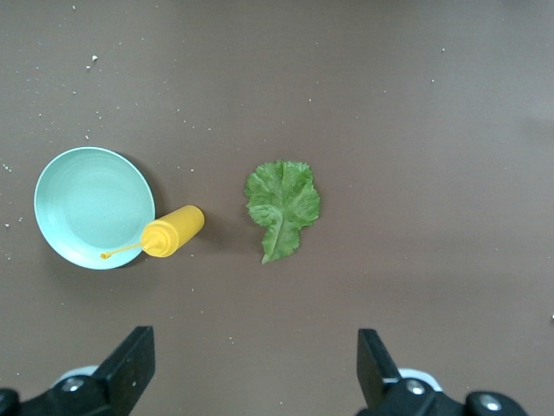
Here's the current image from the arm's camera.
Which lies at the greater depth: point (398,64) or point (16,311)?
Point (16,311)

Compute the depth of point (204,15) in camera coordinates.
524 millimetres

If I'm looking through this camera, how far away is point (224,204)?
568 millimetres

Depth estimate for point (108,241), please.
583 millimetres

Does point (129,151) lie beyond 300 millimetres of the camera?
Yes

